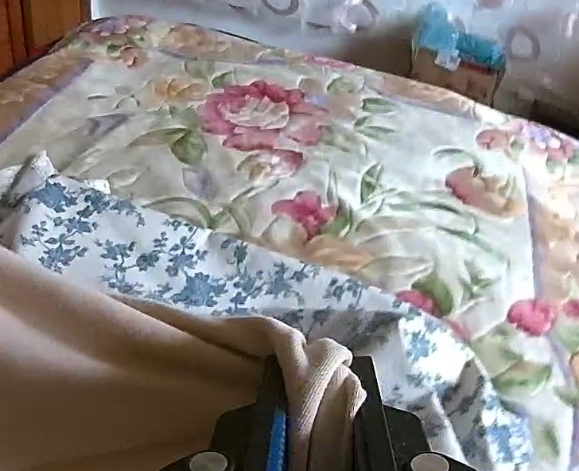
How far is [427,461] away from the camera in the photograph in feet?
0.250

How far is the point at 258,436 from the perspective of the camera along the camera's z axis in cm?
8.4

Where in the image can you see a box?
(456, 56)

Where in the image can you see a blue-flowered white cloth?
(166, 262)

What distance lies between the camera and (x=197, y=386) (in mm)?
124

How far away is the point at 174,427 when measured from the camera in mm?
123
